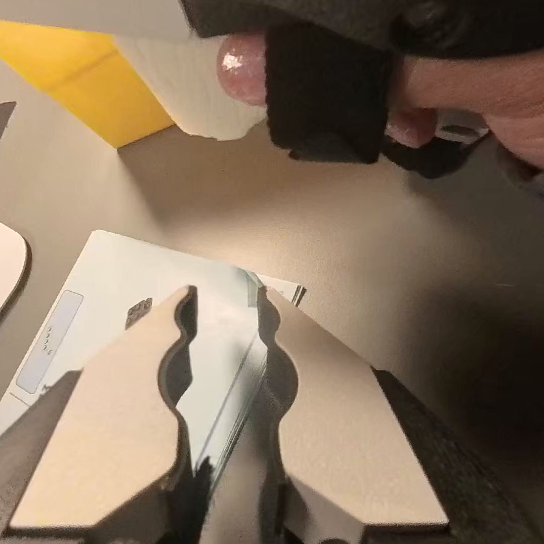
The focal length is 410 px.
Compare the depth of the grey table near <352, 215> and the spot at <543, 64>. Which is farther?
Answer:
The more distant is the grey table near <352, 215>.
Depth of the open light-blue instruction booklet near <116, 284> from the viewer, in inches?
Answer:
I'd estimate 7.7 inches.
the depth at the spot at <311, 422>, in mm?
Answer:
About 79 millimeters.
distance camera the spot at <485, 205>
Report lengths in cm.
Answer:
Roughly 15.5 centimeters from the viewpoint.
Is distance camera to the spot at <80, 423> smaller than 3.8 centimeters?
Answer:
No.
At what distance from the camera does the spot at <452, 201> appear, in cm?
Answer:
About 15.9 centimeters from the camera.
